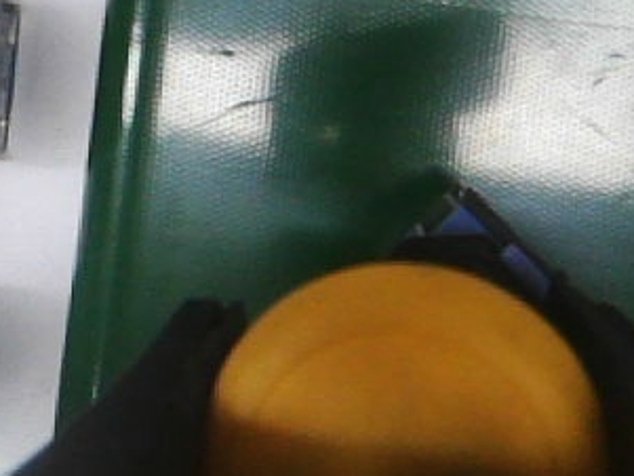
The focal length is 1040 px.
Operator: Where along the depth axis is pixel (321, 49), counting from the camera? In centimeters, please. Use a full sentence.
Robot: The range from the camera to pixel (321, 49) is 16.8 centimeters.
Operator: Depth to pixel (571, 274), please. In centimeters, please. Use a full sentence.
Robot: The range from the camera to pixel (571, 274) is 16.9 centimeters.
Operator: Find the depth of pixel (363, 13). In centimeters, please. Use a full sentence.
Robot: The distance between the lens and pixel (363, 13) is 16.6 centimeters.
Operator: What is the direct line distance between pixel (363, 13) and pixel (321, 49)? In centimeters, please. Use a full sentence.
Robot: In the real scene, pixel (363, 13) and pixel (321, 49) are separated by 0.9 centimeters, point to point.
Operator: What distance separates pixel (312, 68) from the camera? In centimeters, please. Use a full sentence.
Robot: The z-distance from the camera to pixel (312, 68) is 16.8 centimeters.
